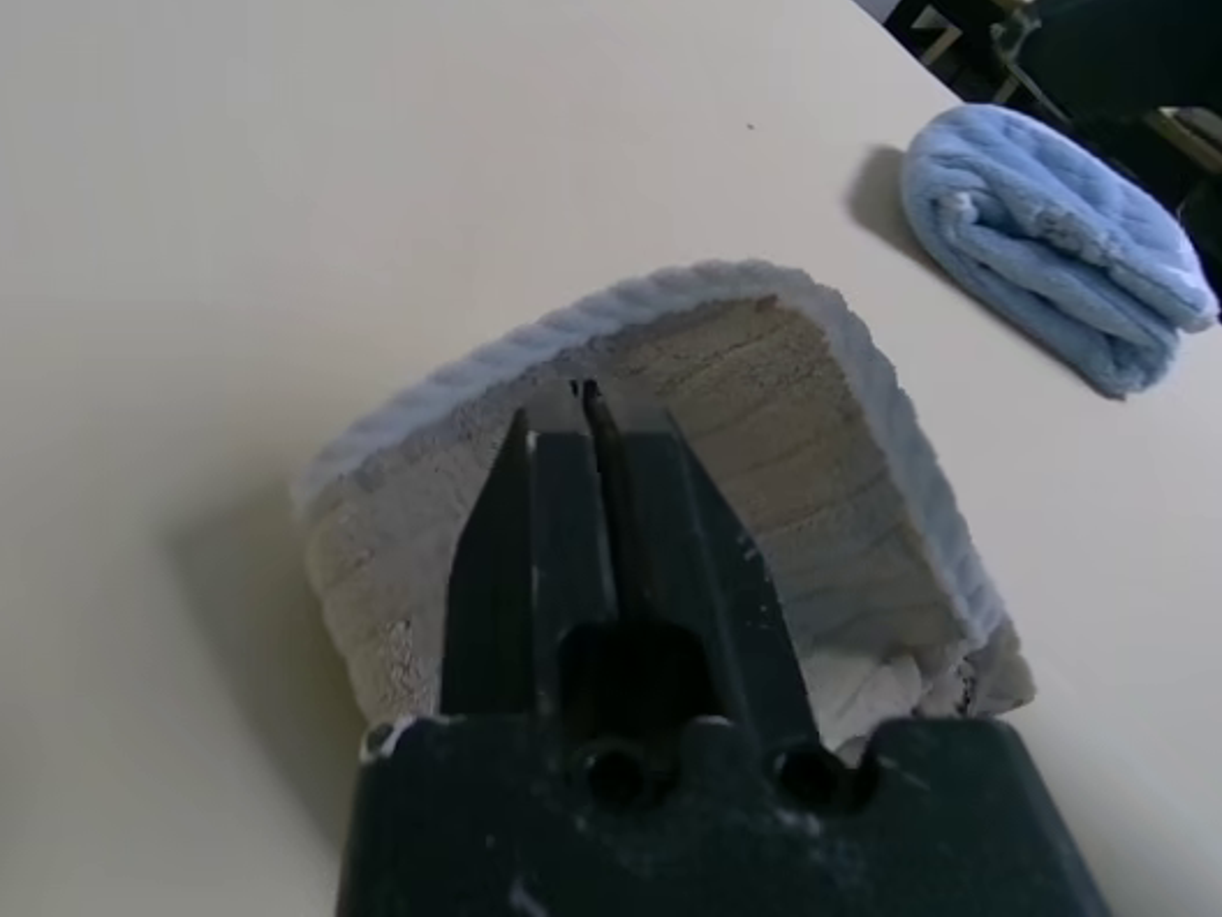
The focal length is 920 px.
how long the folded blue towel seen at 1058,241 in real life
(Unit: m) Answer in JSON.
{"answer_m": 0.154}
How far from the camera would you say the folded blue towel seen at 1058,241 is (m)? Answer in JSON.
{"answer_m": 0.432}
